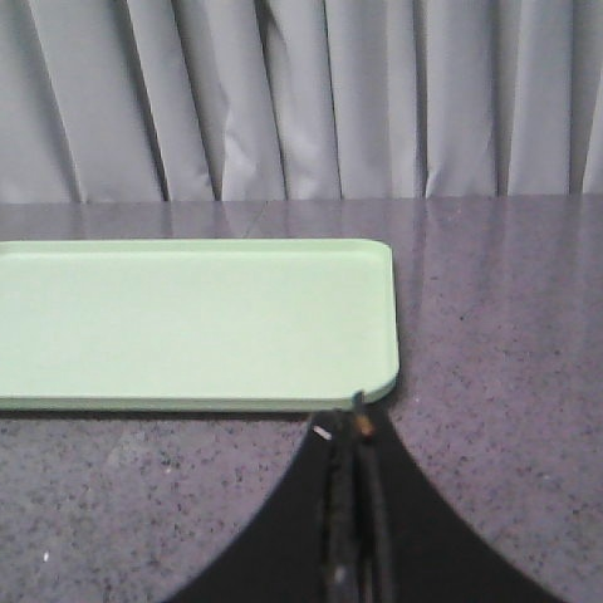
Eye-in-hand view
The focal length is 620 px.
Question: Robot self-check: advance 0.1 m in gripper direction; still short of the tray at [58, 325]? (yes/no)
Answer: Yes

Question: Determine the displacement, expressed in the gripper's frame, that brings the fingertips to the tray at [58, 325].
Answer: Left 19.3 cm, down 10.0 cm, forward 28.3 cm

